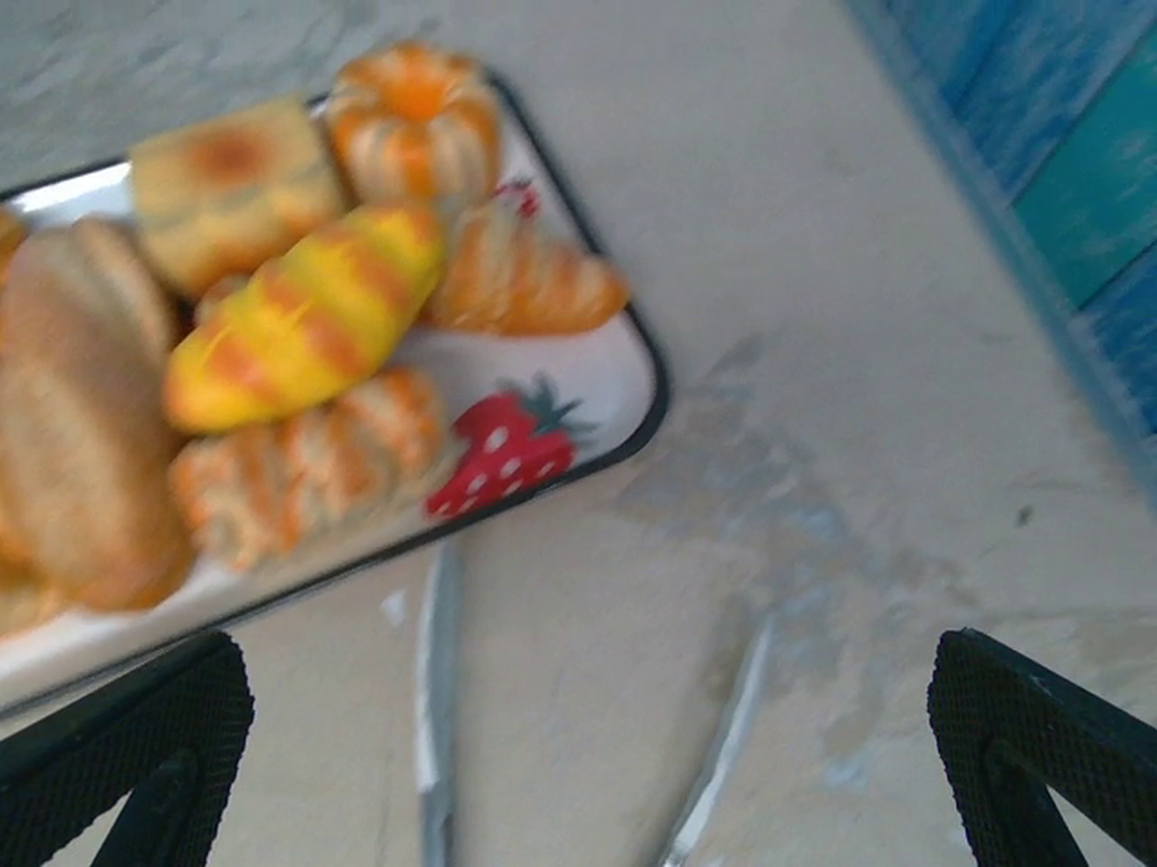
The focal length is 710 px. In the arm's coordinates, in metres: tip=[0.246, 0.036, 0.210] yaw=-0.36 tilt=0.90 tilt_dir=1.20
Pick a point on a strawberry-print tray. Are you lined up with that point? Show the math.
Strawberry-print tray: at (606, 389)
Spot straight below the gripper: (585, 718)
Offset right in the picture ≈ 0.010 m
Offset up in the picture ≈ 0.145 m
Picture right, in the arm's axes = (cos(yaw), sin(yaw)) = (cos(-0.36), sin(-0.36)) = (0.936, -0.352)
Picture up, in the arm's axes = (-sin(yaw), cos(yaw)) = (0.352, 0.936)
Move = offset right × picture right + offset up × picture up = 0.010 × (0.936, -0.352) + 0.145 × (0.352, 0.936) = (0.060, 0.132) m
Goal = tip + move = (0.246, 0.036) + (0.060, 0.132) = (0.306, 0.168) m
Length of the move = √(0.060² + 0.132²) = 0.145 m
Lined up (within 0.02 m)? 0.145 ≥ 0.02, so no
